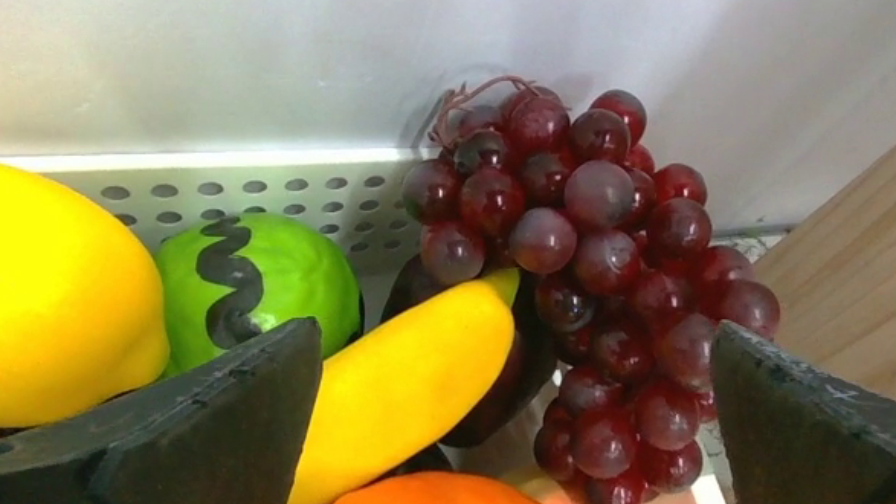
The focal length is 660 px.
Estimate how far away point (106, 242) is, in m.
0.173
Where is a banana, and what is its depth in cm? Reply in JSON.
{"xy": [409, 376], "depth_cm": 17.6}
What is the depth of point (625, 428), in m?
0.199
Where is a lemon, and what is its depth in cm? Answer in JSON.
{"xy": [14, 284], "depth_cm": 15.5}
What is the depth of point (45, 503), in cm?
6.4
